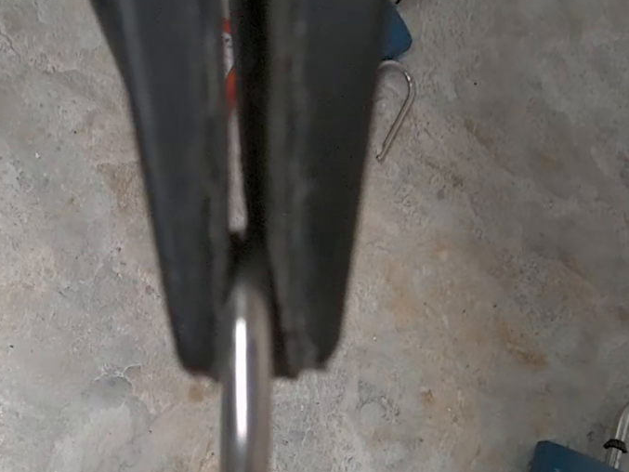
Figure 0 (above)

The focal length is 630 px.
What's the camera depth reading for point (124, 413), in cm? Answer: 31.0
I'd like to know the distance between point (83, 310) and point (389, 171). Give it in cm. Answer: 19.1
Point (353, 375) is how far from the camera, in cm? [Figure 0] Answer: 34.0
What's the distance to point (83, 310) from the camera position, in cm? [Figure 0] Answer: 32.6
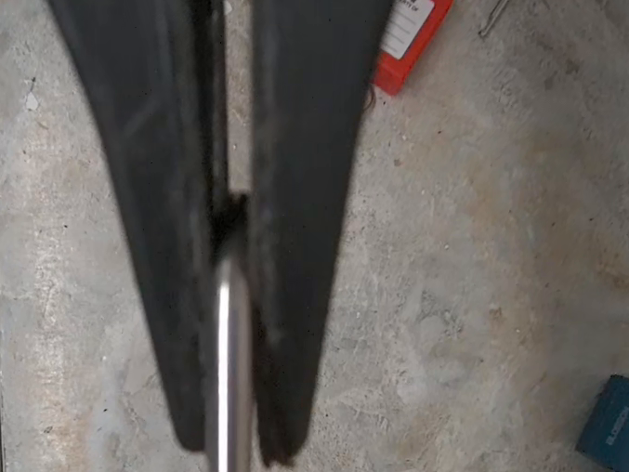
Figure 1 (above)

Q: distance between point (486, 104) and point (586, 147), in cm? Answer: 5.3
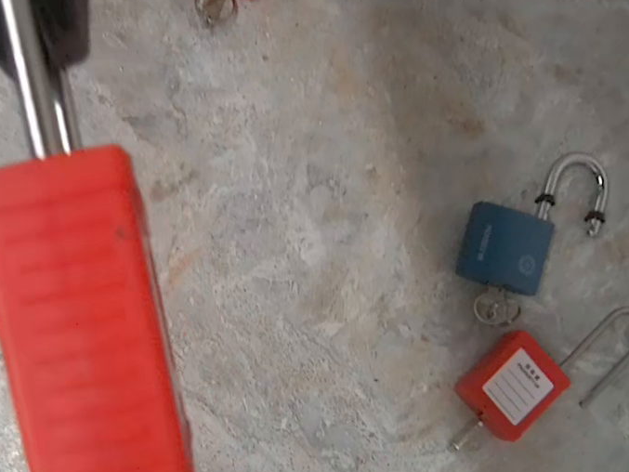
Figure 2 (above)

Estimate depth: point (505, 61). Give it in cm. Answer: 40.8
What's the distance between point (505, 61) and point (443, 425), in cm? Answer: 20.0
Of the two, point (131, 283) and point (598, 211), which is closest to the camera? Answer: point (131, 283)
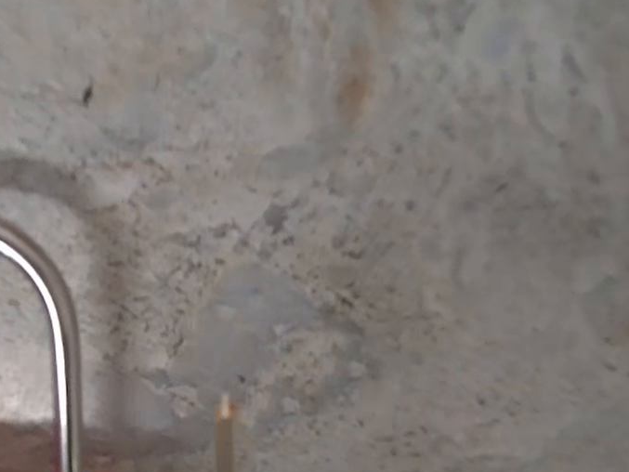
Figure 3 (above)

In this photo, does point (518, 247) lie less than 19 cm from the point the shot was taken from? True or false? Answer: True.
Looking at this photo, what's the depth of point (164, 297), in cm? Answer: 9.0
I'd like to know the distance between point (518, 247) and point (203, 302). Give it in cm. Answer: 4.6
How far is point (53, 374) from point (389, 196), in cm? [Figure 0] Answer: 21.1
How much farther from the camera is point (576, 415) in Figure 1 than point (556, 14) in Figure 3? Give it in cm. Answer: 23.5
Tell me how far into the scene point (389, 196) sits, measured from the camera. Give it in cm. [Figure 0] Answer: 38.2
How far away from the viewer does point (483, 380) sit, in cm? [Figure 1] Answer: 32.6
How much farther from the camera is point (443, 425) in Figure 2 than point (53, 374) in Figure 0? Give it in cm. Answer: 5.9
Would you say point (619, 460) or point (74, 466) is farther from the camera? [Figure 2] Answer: point (619, 460)
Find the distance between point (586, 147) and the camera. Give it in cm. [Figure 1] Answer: 35.0
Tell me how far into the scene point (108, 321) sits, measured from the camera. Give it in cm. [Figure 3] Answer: 8.9
